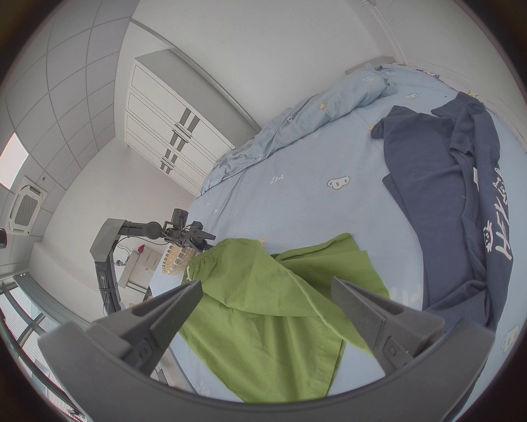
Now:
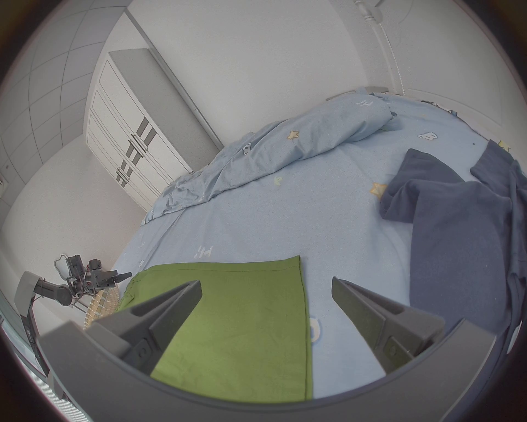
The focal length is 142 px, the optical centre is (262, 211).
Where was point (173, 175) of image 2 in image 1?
[217, 155]
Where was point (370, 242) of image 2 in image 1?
[366, 147]
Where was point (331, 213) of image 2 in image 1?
[349, 141]
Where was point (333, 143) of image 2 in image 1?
[349, 108]
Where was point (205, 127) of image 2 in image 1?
[239, 110]
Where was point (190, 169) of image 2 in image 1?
[233, 146]
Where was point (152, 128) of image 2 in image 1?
[195, 116]
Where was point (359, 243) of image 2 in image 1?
[362, 148]
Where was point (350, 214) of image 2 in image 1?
[358, 140]
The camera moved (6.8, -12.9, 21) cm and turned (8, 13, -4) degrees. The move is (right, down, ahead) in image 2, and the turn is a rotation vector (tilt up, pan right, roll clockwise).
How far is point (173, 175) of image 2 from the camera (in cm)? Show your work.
In image 1: (217, 155)
Lens distortion: too large to triangulate
Depth ≈ 124.8 cm
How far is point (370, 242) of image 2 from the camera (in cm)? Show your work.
In image 1: (366, 147)
Lens distortion: too large to triangulate
Depth ≈ 13.4 cm
